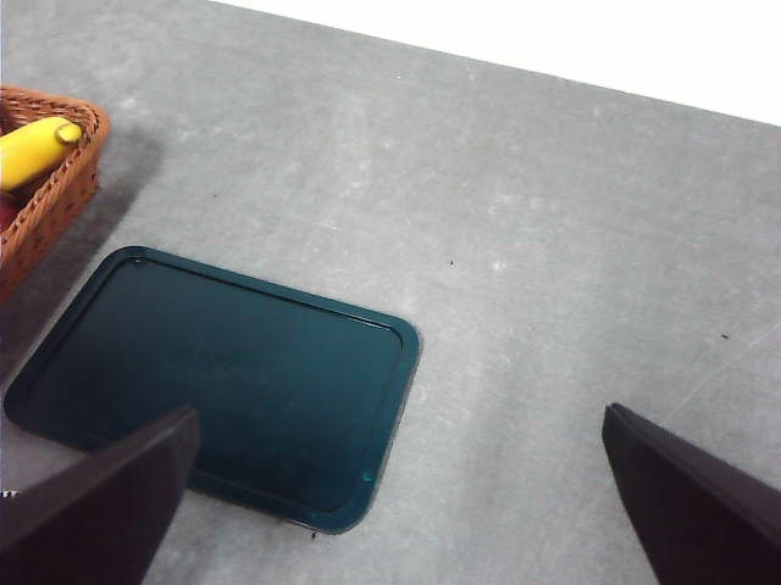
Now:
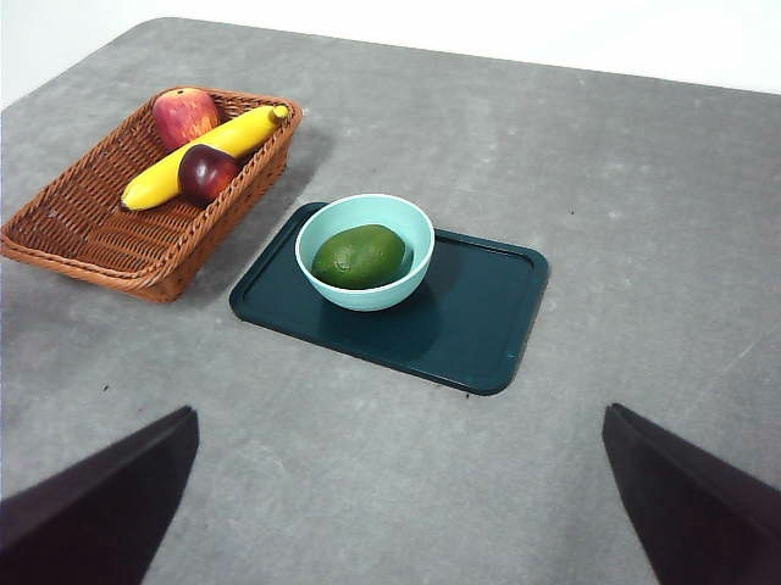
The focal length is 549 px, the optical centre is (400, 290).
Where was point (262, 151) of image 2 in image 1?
[49, 186]
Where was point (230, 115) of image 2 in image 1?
[16, 118]
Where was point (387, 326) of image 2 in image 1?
[216, 435]
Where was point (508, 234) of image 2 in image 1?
[375, 293]
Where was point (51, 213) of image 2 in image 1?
out of view
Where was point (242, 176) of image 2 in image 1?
[16, 226]
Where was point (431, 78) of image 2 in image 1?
[294, 61]
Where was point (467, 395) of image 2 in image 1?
[314, 534]
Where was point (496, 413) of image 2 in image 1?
[346, 560]
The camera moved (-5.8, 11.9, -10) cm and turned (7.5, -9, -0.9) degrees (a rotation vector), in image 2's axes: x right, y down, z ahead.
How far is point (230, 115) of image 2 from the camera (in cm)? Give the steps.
Match in image 1: (16, 118)
Lens distortion: small
Without the rotation = (16, 118) rotated by (-7.5, 9, 0.9) degrees = (143, 201)
Parallax in x = 143 - 230 = -87 px
Pixels from centre = 143 - 400 = -257 px
Depth = (focal length × move right - pixels from centre × move ahead) / parallax = (549 × (-5.8) - (-257) × (-10)) / (-87) = (-3184.2 - 2570) / (-87) = -5754.2 / (-87) = 66.1 cm
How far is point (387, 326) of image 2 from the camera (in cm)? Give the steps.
Match in image 1: (216, 435)
Lens distortion: small
Without the rotation = (216, 435) rotated by (-7.5, 9, 0.9) degrees = (299, 505)
Parallax in y = 505 - 326 = 179 px
Pixels from centre = 505 - 290 = 215 px
Depth = (focal length × move down - pixels from centre × move ahead) / parallax = (549 × 11.9 - 215 × (-10)) / 179 = (6533.1 - (-2150)) / 179 = 8683.1 / 179 = 48.5 cm
